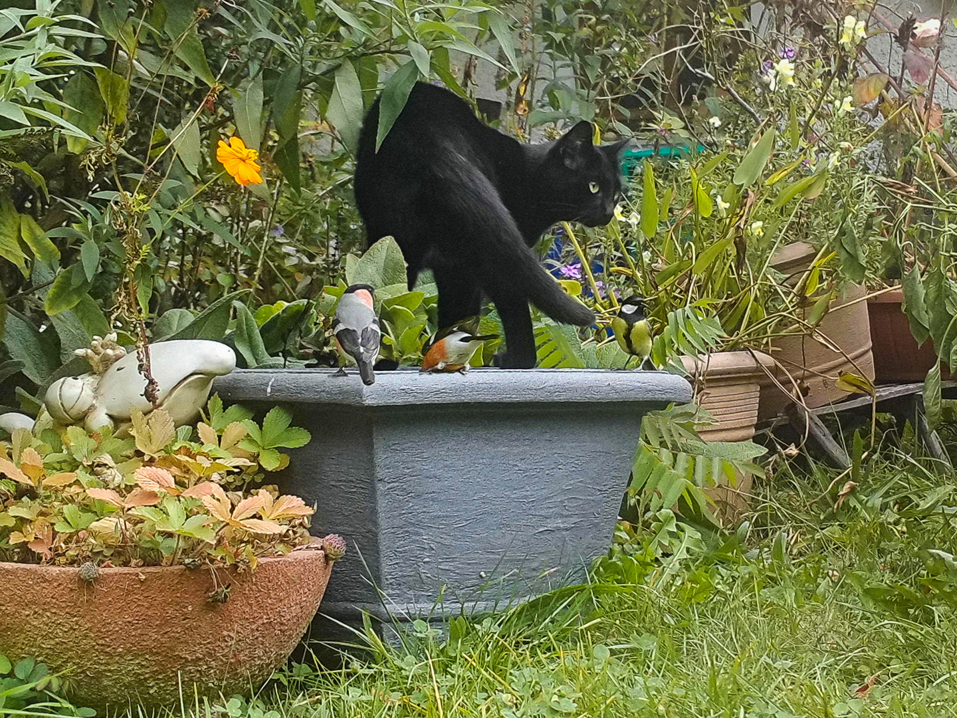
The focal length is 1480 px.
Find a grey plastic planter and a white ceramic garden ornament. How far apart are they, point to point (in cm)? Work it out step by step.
Grey plastic planter: pixel (459, 476), depth ≈ 148.1 cm
White ceramic garden ornament: pixel (129, 384), depth ≈ 146.1 cm
Difference across the image ≈ 33.8 cm
Depth difference = 148.1 - 146.1 = 2.0 cm
Distance = sqrt(difference across the image^2 + depth difference^2) = sqrt(33.8^2 + 2.0^2) = 33.9 cm
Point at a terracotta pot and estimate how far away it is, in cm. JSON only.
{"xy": [815, 354], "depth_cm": 231.2}
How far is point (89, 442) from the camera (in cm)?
142.7
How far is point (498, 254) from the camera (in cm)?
156.1
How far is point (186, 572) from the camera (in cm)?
131.4
